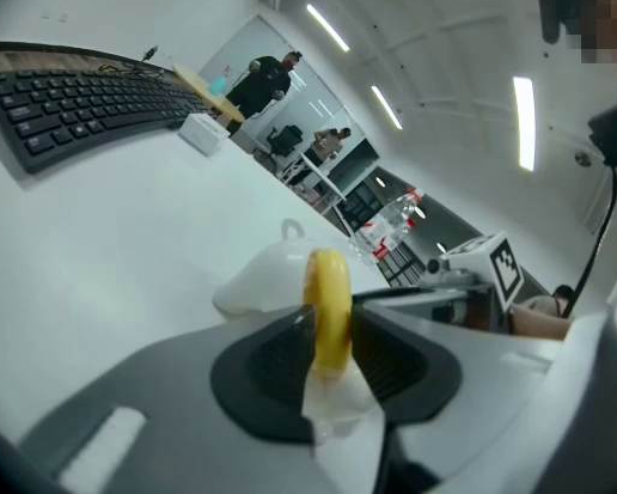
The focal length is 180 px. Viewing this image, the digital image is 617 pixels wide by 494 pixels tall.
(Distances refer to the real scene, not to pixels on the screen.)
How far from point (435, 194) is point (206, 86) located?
4.158 meters

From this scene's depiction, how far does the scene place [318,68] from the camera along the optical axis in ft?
10.072

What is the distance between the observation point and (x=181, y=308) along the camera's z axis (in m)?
0.114

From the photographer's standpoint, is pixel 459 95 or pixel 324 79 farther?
pixel 324 79

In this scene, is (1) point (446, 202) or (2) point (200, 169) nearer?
(2) point (200, 169)

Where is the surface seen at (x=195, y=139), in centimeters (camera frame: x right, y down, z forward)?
(-19.0, -16.8, 23.7)

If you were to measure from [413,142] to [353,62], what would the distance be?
2842mm

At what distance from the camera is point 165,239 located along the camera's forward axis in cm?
13.2

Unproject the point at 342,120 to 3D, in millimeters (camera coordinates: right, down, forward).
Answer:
(885, -3417, 4042)

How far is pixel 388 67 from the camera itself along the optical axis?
2.499 meters

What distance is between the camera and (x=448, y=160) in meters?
3.123

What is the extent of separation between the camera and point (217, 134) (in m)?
0.248

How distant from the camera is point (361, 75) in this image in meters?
3.275

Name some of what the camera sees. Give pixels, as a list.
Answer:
- white soap dish (258, 278)

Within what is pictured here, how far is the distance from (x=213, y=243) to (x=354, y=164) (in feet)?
18.723

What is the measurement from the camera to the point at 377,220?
1.828ft

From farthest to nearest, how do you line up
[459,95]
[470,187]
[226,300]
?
[470,187]
[459,95]
[226,300]

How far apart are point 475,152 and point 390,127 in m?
2.642
